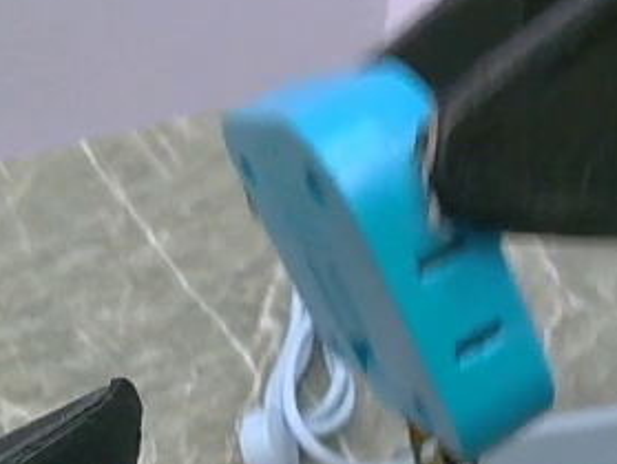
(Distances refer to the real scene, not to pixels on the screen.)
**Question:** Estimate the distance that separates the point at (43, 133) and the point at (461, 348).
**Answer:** 63.9 centimeters

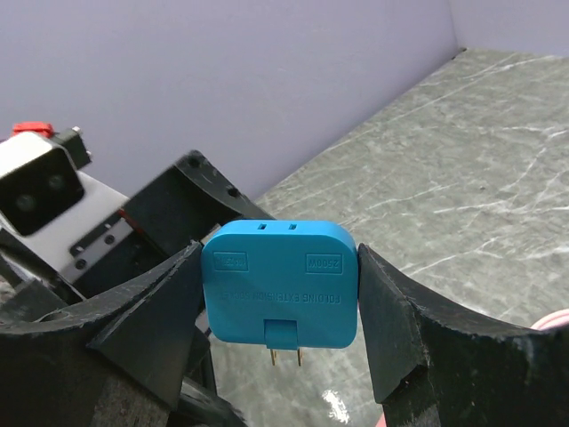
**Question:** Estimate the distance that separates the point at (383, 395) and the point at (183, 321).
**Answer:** 6.9 centimeters

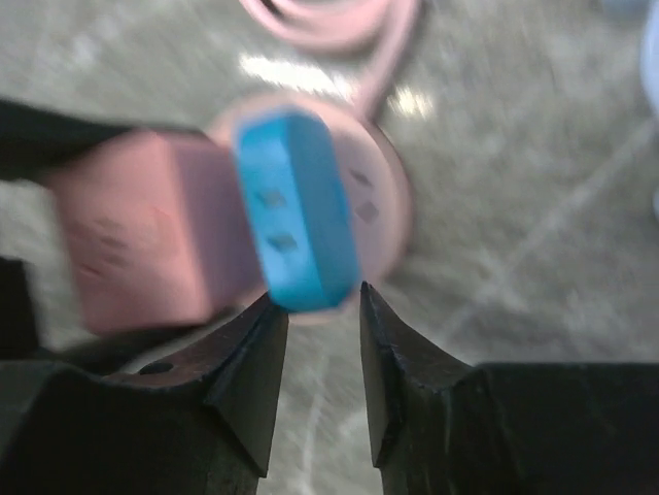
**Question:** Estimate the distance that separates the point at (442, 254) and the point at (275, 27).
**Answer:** 13.1 centimeters

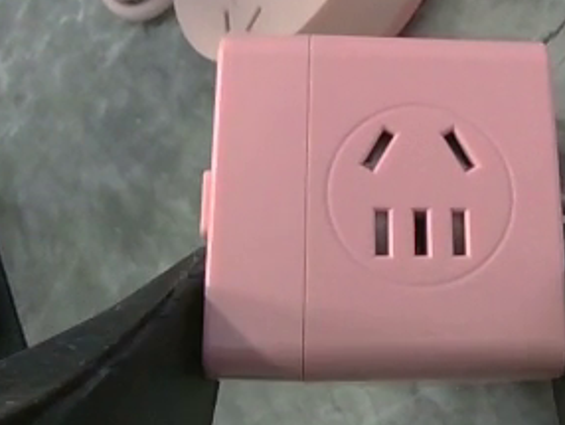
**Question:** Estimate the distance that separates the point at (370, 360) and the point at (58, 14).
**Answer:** 34.0 centimeters

